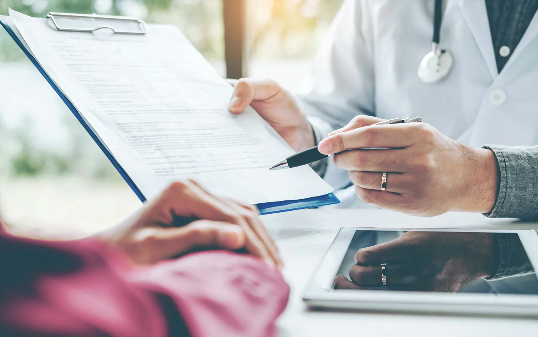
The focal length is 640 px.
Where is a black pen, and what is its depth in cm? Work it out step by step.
Location: (318, 156)
Edges: (269, 169), (420, 117)
Span in pixels = √((420 − 269)² + (169 − 117)²) = 160 px
True span ≈ 12.6 cm
Distance from the camera = focal length × true span ÷ span in pixels = 640 × 12.6 ÷ 160 = 50.4 cm
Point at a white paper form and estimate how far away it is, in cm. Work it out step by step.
Location: (166, 113)
Edges: (10, 13), (324, 193)
Span in pixels = √((324 − 10)² + (193 − 13)²) = 362 px
True span ≈ 30.4 cm
Distance from the camera = focal length × true span ÷ span in pixels = 640 × 30.4 ÷ 362 = 53.7 cm
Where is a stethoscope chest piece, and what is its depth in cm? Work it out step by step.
Location: (435, 65)
Edges: (423, 82), (446, 50)
Span in pixels = √((446 − 423)² + (82 − 50)²) = 39 px
True span ≈ 4.3 cm
Distance from the camera = focal length × true span ÷ span in pixels = 640 × 4.3 ÷ 39 = 70.6 cm
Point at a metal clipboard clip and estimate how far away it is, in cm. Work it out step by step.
Location: (96, 23)
Edges: (47, 16), (145, 26)
Span in pixels = √((145 − 47)² + (26 − 16)²) = 99 px
True span ≈ 8.9 cm
Distance from the camera = focal length × true span ÷ span in pixels = 640 × 8.9 ÷ 99 = 57.5 cm
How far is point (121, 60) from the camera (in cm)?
56.5
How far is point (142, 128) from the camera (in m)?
0.517
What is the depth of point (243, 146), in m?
0.555
